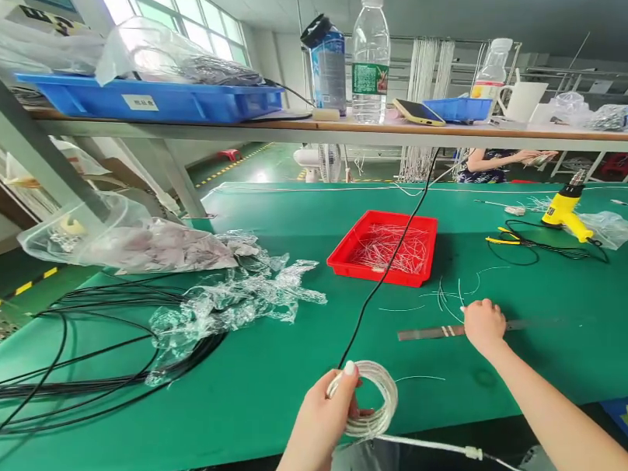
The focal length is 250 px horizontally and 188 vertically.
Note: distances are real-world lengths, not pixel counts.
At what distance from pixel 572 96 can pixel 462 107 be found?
32.6 centimetres

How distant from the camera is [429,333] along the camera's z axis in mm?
459

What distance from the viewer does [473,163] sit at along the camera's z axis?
1288 millimetres

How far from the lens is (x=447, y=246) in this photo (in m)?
0.708

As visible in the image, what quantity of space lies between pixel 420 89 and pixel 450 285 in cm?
229.7

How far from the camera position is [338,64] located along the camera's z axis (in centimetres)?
47.1

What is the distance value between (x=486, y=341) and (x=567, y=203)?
78.1 cm

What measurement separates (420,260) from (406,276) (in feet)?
0.371

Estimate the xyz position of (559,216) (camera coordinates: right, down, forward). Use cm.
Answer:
(89.2, -9.1, 70.3)

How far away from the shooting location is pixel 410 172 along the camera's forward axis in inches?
98.87

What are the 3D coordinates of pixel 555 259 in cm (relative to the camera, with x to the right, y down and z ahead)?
(70.2, 10.0, 57.6)

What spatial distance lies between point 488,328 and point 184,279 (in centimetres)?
67.8

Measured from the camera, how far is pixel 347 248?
27.62 inches

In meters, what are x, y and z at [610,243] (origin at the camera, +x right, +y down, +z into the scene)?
(0.993, 0.041, 0.603)

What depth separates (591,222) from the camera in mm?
723

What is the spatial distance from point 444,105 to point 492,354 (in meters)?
0.637

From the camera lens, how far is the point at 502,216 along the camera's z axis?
849 mm

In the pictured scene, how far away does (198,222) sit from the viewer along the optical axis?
101.8 centimetres
